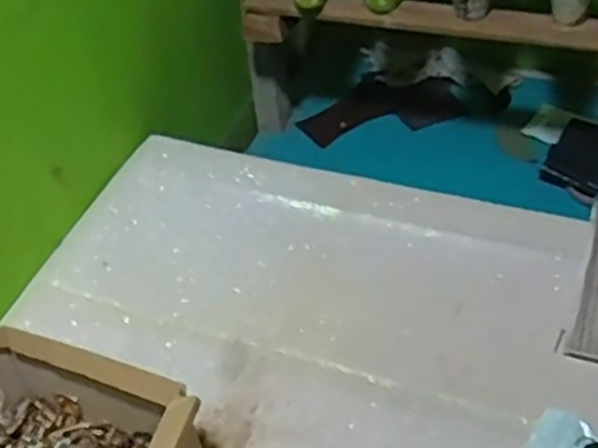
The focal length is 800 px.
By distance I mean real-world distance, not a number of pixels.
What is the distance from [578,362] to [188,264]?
37.4cm

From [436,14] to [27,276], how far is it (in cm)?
51.1

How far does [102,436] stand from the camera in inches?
24.38

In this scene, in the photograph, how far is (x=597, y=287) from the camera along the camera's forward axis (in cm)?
73.1

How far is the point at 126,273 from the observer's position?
2.601 ft

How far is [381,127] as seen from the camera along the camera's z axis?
1.148 metres

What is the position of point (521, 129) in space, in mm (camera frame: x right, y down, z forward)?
(294, -124, 1091)

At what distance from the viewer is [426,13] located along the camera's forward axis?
2.940 ft

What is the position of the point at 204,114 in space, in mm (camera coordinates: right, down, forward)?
(-129, -148, 1105)

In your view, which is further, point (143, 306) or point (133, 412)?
point (143, 306)

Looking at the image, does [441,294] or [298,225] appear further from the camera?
[298,225]

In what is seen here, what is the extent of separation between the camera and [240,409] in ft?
2.230

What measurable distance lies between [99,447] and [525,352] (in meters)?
0.371

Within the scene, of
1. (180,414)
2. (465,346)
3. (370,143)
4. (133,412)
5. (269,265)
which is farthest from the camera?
(370,143)

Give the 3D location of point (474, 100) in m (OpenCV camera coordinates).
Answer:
(0.247, -0.173, 1.161)

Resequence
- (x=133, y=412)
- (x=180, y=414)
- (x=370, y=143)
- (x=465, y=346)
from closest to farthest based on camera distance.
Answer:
(x=180, y=414) < (x=133, y=412) < (x=465, y=346) < (x=370, y=143)

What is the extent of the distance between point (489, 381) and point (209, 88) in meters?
0.589

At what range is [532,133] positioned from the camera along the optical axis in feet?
3.563

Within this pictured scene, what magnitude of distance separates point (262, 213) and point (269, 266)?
0.240 ft

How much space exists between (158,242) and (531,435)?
0.407 meters

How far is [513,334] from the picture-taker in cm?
71.3

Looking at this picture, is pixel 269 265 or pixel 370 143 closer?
pixel 269 265

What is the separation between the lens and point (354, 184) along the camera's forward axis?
0.851 meters
